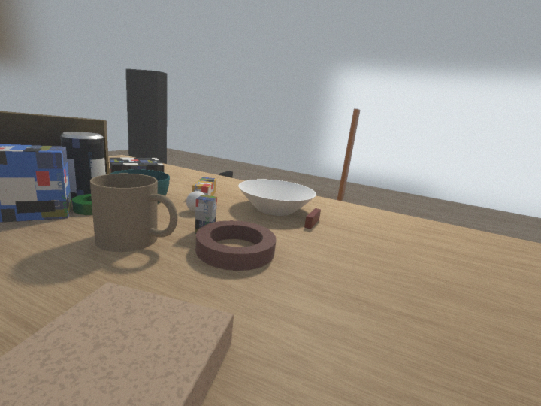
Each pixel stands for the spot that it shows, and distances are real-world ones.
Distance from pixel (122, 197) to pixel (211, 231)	12.6 centimeters
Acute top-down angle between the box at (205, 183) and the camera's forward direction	0 degrees
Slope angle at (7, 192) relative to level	90 degrees
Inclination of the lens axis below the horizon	17 degrees
